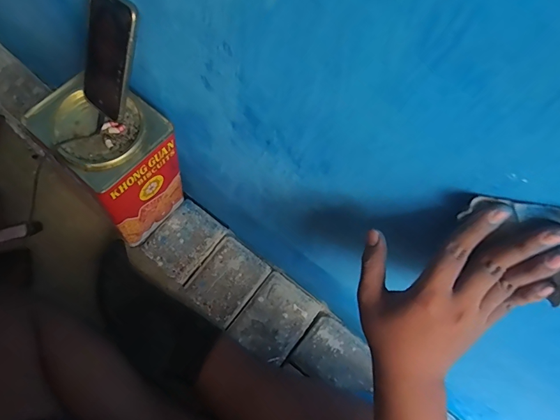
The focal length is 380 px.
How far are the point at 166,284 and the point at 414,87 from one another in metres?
0.519

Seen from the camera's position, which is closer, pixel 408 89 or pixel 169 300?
pixel 408 89

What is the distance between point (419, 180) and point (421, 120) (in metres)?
0.058

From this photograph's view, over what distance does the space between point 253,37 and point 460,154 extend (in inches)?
7.34

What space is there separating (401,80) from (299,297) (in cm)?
47.9

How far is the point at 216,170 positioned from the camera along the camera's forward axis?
560 millimetres

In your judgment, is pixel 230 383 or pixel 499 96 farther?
pixel 230 383

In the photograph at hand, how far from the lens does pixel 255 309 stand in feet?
2.163

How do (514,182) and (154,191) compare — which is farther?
(154,191)

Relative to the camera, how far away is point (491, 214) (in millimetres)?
296

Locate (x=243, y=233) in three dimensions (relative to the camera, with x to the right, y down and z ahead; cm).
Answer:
(-7.2, 4.4, 69.1)

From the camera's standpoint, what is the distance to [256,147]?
447 millimetres

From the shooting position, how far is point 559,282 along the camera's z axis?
310mm

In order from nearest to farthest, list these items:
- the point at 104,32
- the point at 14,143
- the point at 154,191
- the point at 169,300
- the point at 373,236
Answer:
the point at 373,236 → the point at 104,32 → the point at 154,191 → the point at 169,300 → the point at 14,143

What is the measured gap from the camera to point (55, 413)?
406 millimetres

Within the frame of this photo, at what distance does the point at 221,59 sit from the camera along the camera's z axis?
14.47 inches

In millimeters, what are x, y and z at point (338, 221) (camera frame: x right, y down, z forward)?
(63, 14, 456)

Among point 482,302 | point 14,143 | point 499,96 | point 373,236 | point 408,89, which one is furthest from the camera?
point 14,143

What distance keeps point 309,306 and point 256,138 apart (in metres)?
0.361

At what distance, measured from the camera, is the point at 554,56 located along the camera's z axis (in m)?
0.216

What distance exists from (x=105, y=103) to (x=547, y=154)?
1.429ft

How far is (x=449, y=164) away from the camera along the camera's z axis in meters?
0.299

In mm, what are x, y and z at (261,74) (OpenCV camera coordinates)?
(-20, -126, 358)
